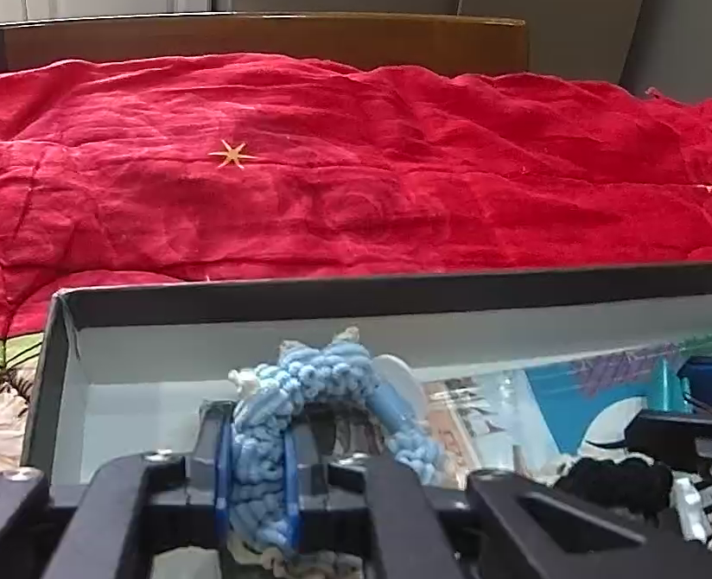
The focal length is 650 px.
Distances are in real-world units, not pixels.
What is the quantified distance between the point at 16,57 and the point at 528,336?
395 mm

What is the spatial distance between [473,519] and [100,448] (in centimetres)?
11.4

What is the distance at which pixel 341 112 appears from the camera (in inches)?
12.69

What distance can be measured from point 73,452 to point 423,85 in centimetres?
28.4

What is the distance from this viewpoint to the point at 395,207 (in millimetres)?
272

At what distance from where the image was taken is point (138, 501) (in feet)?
0.29

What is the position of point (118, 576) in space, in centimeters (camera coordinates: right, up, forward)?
(-2.6, -3.3, 6.5)

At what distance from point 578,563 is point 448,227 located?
209 mm

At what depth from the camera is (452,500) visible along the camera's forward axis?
95 millimetres

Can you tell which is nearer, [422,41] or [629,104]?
[629,104]

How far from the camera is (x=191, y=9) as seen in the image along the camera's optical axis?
4.556ft

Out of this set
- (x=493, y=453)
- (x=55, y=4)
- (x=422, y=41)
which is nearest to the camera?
(x=493, y=453)

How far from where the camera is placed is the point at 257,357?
18.3cm

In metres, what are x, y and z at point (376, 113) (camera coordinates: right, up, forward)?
(0.012, 0.091, 0.327)

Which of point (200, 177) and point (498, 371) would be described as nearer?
point (498, 371)

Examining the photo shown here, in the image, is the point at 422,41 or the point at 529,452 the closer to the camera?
the point at 529,452

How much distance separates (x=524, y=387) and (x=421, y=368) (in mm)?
35

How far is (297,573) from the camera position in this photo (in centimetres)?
13.7

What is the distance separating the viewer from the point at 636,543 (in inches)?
2.93

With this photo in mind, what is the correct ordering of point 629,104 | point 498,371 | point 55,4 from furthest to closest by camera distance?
point 55,4, point 629,104, point 498,371

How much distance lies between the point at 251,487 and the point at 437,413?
0.236 ft

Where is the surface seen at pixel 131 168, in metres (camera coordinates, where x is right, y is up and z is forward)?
(-0.096, 0.053, 0.263)

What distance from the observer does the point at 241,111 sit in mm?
303
